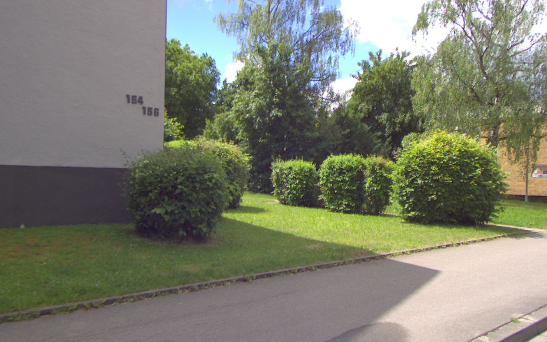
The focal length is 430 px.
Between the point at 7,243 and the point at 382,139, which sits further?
the point at 382,139

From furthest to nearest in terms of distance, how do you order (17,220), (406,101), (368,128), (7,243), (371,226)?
(406,101) → (368,128) → (371,226) → (17,220) → (7,243)

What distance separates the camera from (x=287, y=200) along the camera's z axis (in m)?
18.3

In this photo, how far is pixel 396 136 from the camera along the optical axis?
34002 mm

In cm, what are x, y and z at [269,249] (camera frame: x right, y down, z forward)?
(-8, 129, 737)

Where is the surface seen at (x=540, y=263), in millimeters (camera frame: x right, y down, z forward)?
(4654, 1552, 7585)

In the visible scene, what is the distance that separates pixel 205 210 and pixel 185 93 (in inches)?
1281

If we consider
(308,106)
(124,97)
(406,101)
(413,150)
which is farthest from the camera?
(406,101)

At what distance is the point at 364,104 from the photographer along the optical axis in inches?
1345

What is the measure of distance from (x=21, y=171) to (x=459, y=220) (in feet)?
36.0

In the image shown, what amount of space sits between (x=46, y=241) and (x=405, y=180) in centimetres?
993

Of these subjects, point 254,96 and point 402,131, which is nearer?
point 254,96

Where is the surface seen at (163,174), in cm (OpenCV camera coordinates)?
(-184, 6, 718)

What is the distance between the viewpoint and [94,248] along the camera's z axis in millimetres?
6387

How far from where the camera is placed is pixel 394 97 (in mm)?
34417

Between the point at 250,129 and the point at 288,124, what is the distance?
2900mm

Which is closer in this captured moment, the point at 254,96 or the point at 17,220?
the point at 17,220

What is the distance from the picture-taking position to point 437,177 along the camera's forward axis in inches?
477

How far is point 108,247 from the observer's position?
649 cm

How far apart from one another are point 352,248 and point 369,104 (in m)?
27.4

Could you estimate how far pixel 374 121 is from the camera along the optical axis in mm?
34167

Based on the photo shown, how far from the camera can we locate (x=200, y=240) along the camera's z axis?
25.2 ft

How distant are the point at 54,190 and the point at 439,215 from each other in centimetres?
972
